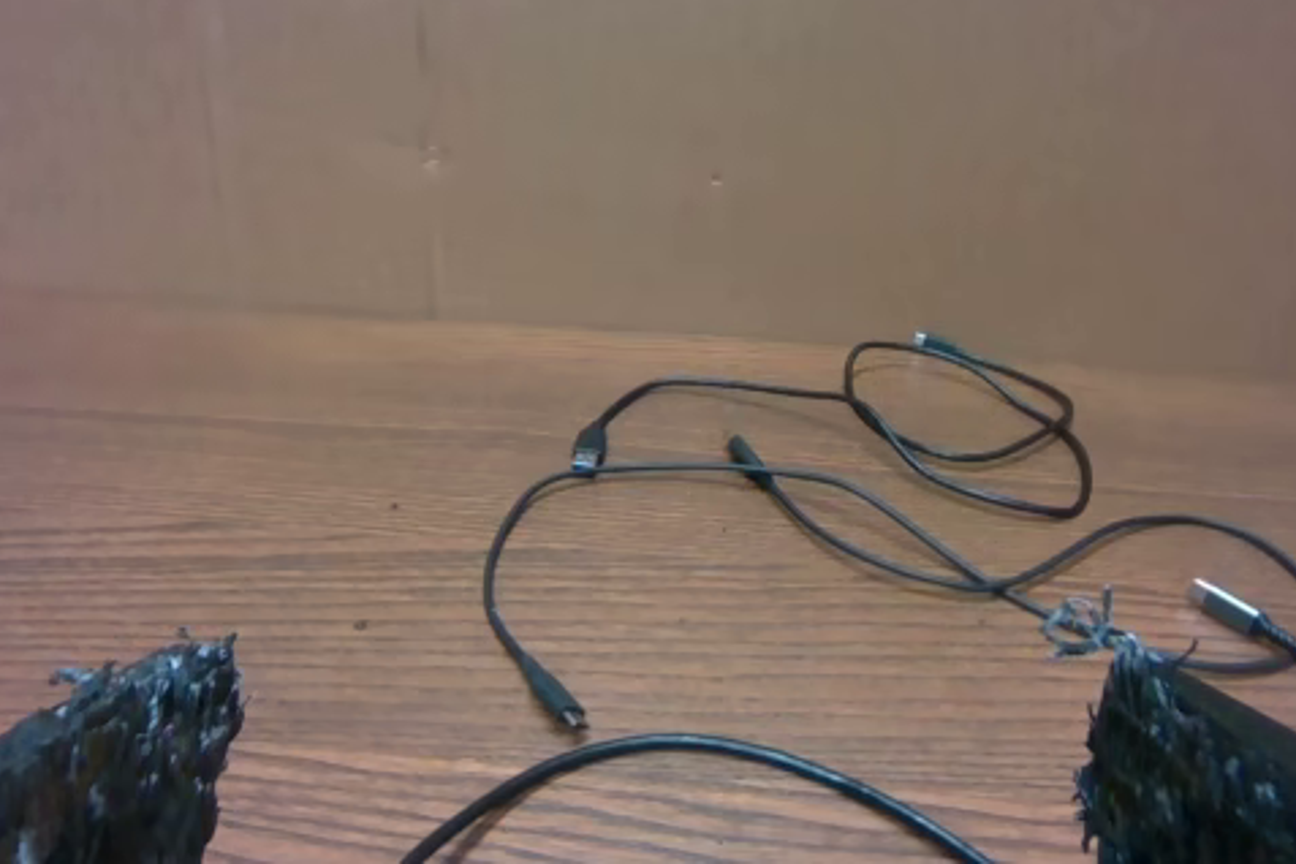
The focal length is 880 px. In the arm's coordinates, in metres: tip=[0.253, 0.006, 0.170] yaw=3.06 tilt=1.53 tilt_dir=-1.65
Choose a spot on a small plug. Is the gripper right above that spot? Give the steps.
Small plug: pixel (555, 699)
Going straight down, the gripper lands: below the picture
Gap right in the picture: about -0.032 m
Gap up in the picture: about 0.160 m
Picture right, in the arm's axes = (cos(yaw), sin(yaw)) = (cos(3.06), sin(3.06)) = (-0.997, 0.082)
Picture up, in the arm's axes = (-sin(yaw), cos(yaw)) = (-0.082, -0.997)
Move = gap right * picture right + gap up * picture up = -0.032 * (-0.997, 0.082) + 0.160 * (-0.082, -0.997) = (0.019, -0.162) m
Target = tip + move = (0.253, 0.006) + (0.019, -0.162) = (0.272, -0.156) m
Length of the move = sqrt(0.019^2 + (-0.162)^2) = 0.163 m
Lined up (within 0.02 m)? 0.163 >= 0.02, so no
